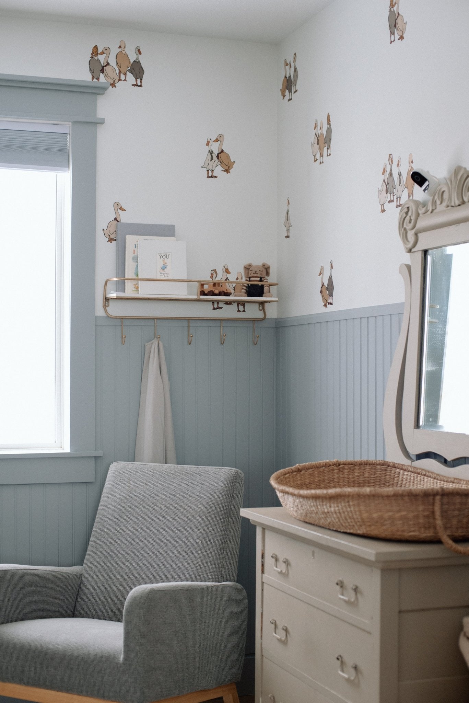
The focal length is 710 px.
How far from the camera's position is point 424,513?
1.39 m

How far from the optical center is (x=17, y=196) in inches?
111

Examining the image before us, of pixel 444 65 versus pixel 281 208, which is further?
pixel 281 208

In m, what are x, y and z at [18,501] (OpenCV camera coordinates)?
(-0.81, 0.56, 2.66)

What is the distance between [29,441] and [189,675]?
115 centimetres

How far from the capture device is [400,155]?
6.79 ft

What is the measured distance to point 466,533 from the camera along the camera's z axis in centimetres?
142

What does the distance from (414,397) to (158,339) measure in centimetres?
124

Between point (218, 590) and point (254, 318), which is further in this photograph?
point (254, 318)

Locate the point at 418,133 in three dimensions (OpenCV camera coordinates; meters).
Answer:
(0.51, -0.61, 1.97)

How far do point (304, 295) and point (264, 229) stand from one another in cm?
42

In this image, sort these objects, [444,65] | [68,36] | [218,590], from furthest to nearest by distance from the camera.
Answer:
[68,36] → [218,590] → [444,65]

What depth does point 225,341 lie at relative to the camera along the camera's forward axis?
2926mm

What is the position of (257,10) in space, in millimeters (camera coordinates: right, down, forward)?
(87, -1279, 2650)

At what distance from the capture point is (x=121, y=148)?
2811mm

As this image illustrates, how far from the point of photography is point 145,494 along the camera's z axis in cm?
252

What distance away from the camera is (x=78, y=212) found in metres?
2.74

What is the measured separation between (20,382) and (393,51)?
1.81m

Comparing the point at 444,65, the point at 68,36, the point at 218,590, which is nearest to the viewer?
the point at 444,65

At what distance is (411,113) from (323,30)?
2.59ft

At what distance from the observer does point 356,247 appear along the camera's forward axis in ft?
7.65

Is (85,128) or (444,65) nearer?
(444,65)

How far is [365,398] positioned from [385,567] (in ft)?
3.08
